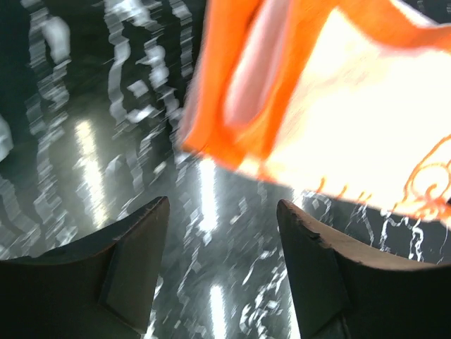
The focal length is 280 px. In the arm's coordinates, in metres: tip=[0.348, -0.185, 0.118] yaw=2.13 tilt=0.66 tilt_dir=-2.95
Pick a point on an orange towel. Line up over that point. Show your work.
Orange towel: pixel (317, 95)
Where the gripper would land: (192, 163)
Gap right in the picture: about 0.102 m
Gap up in the picture: about 0.061 m
Picture right, in the arm's axes = (cos(yaw), sin(yaw)) = (cos(2.13), sin(2.13)) = (-0.531, 0.848)
Picture up, in the arm's axes = (-sin(yaw), cos(yaw)) = (-0.848, -0.531)
Move = gap right * picture right + gap up * picture up = 0.102 * (-0.531, 0.848) + 0.061 * (-0.848, -0.531) = (-0.106, 0.054) m
New position = tip + move = (0.348, -0.185) + (-0.106, 0.054) = (0.242, -0.131) m
Distance to move = sqrt((-0.106)^2 + 0.054^2) = 0.119 m
Lined up before moving (within 0.02 m)? 0.119 >= 0.02, so no
